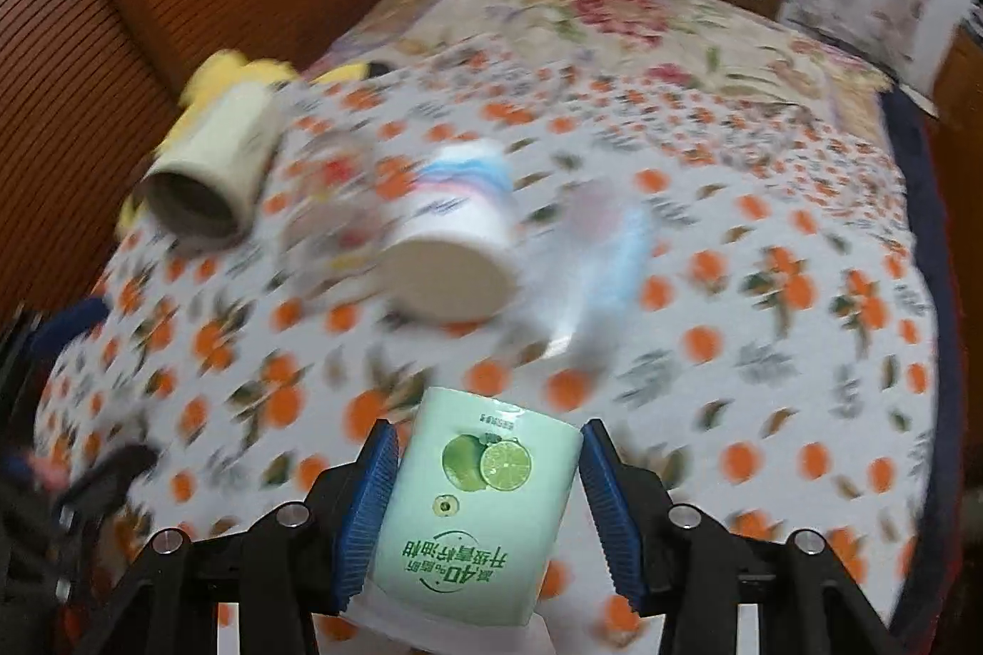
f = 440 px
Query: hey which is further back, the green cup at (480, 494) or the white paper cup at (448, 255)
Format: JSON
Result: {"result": "white paper cup"}
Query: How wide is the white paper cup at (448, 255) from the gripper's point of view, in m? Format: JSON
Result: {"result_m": 0.058}
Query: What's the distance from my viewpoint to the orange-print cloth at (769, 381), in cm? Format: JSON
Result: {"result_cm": 20.7}
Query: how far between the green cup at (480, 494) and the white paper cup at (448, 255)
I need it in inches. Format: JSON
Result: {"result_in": 4.9}
